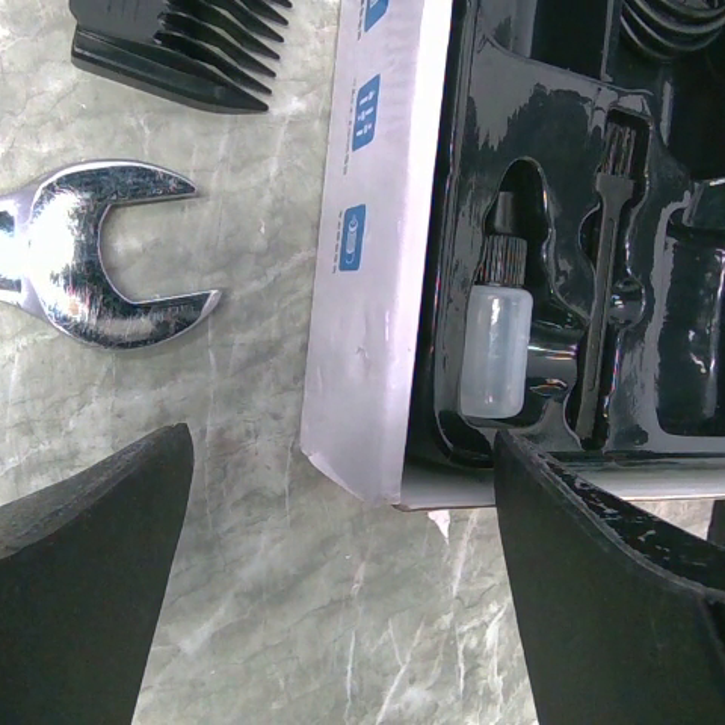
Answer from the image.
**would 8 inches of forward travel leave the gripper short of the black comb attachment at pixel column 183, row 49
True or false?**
False

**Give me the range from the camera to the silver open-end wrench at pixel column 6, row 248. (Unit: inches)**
6 inches

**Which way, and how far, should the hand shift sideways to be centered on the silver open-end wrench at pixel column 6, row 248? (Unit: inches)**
Left: 3 inches

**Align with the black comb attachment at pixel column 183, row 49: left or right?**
Left

